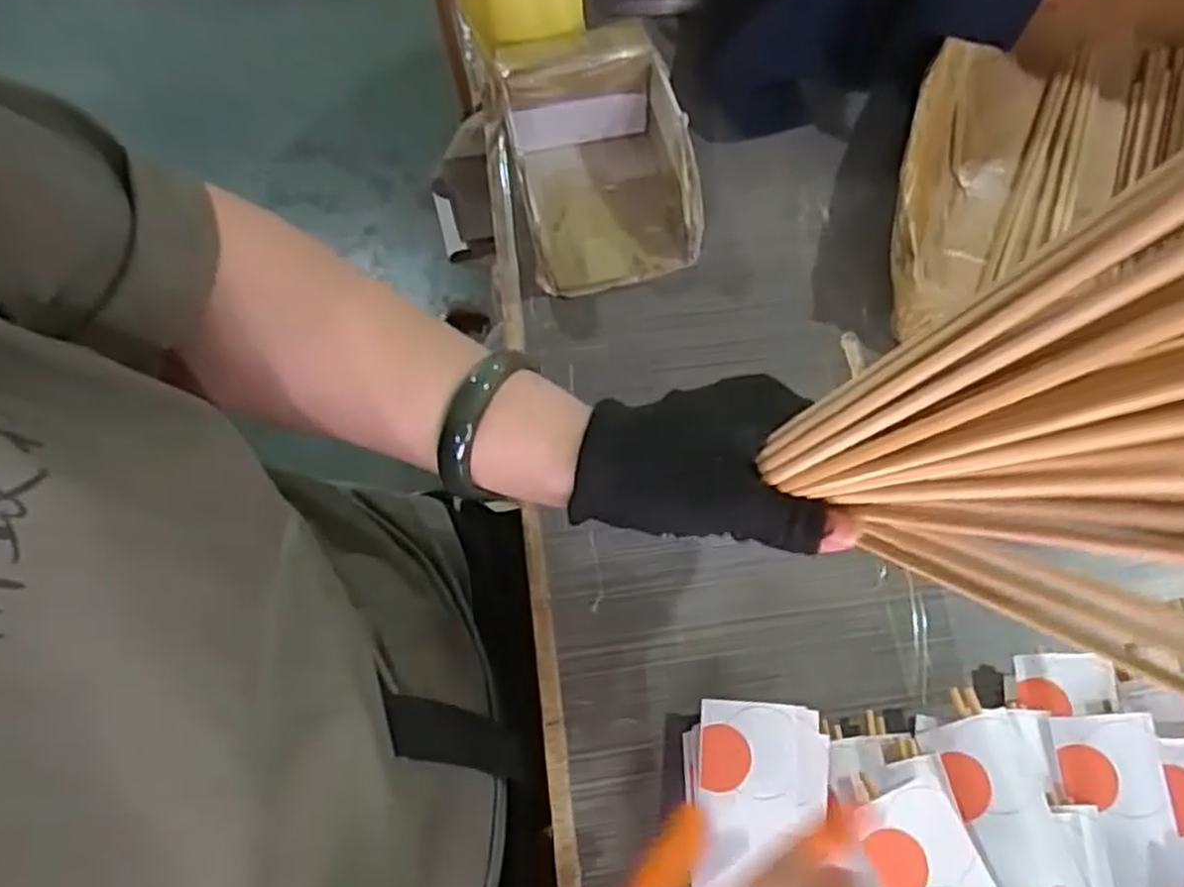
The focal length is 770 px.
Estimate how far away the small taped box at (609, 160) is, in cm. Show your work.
Opposite edges: (571, 37), (631, 286)
Actual size ≈ 15.8 cm
Apparent size = √((631 - 571)² + (286 - 37)²) = 256 px
Depth = focal length · actual size / apparent size = 770 · 15.8 / 256 = 47.5 cm
